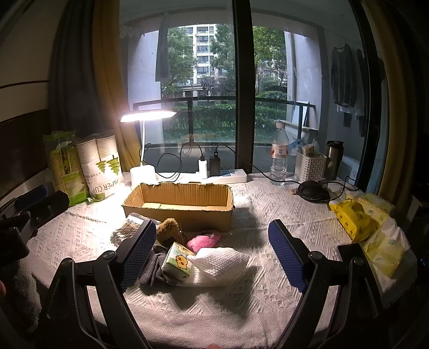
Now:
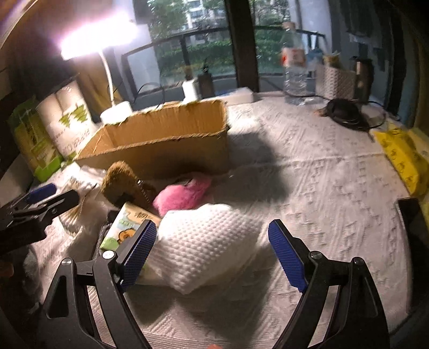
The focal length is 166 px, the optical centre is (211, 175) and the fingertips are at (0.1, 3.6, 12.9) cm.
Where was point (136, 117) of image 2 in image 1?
[167, 185]
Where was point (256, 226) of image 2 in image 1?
[246, 258]
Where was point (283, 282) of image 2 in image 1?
[260, 284]
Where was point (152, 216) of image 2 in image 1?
[189, 250]
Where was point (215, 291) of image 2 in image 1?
[225, 289]
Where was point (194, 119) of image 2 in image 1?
[208, 194]
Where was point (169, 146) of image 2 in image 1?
[200, 214]
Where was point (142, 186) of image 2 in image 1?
[181, 234]
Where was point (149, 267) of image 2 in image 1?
[191, 274]
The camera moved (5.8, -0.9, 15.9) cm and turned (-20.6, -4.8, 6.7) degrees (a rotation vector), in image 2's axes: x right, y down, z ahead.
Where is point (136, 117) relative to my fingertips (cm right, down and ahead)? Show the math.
Match in image 1: (167, 185)
Lens distortion: too large to triangulate
Estimated depth ≈ 29.0 cm
Right of the camera ≈ -15.0 cm
Down from the camera ≈ -11.5 cm
From the fingertips = (right, down, depth) - fingertips = (-15.0, -11.5, 29.0) - (0.1, 3.6, 12.9) = (-15.1, -15.1, 16.1) cm
Would closing now pinch that exact spot? no
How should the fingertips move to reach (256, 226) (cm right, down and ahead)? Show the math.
Match in image 1: (246, 258)
Lens distortion: too large to triangulate
Estimated depth ≈ 14.0 cm
Right of the camera ≈ 4.0 cm
Down from the camera ≈ 4.6 cm
From the fingertips = (right, down, depth) - fingertips = (4.0, 4.6, 14.0) - (0.1, 3.6, 12.9) = (3.9, 1.0, 1.1) cm
Would closing now pinch that exact spot? maybe
